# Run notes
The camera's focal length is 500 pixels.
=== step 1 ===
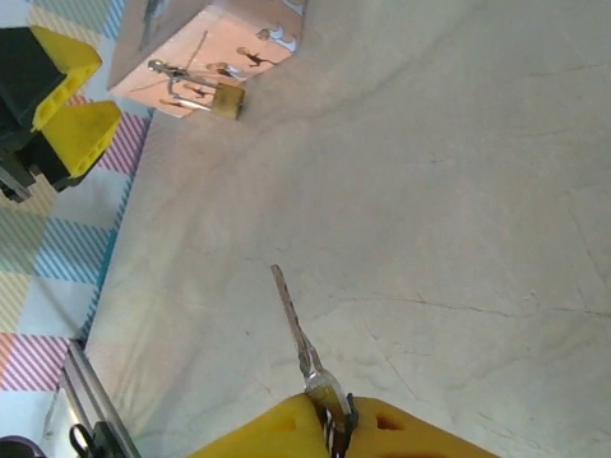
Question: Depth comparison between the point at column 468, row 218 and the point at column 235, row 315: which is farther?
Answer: point at column 235, row 315

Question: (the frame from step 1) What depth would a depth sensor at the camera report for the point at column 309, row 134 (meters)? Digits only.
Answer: 0.390

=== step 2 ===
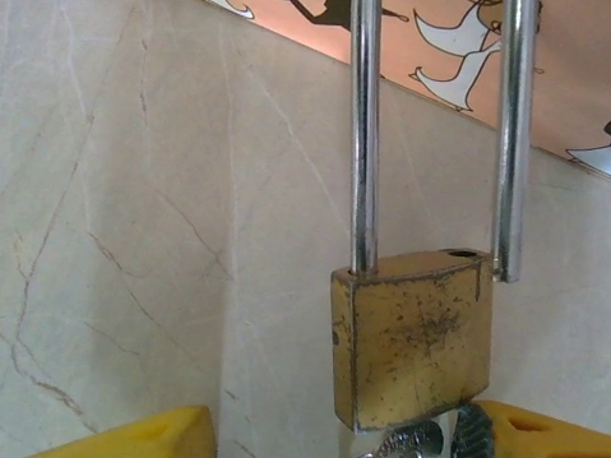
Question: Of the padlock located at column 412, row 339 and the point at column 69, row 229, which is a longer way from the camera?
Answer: point at column 69, row 229

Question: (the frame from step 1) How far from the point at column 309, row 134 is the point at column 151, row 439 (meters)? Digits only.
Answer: 0.332

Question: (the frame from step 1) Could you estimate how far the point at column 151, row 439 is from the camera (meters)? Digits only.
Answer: 0.488

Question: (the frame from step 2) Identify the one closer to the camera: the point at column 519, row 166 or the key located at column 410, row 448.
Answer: point at column 519, row 166

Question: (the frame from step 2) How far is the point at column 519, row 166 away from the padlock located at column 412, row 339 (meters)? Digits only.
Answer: 0.031

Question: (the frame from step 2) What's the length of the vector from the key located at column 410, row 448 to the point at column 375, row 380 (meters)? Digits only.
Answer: 0.024

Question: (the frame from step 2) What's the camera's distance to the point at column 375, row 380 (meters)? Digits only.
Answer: 0.078

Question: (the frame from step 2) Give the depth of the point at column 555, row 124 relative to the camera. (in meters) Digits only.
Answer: 0.101

